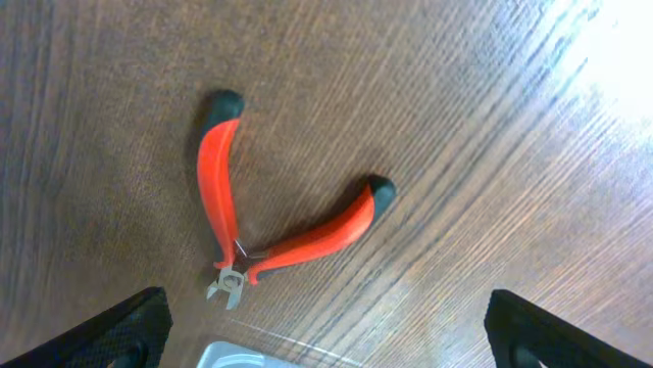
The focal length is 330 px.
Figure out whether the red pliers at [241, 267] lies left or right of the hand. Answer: Going by the photo, left.
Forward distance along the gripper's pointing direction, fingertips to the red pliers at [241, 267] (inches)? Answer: Still 2.3 in.
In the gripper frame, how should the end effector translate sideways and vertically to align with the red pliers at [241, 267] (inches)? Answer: It's 1.6 in left and 1.3 in down in the gripper's frame.
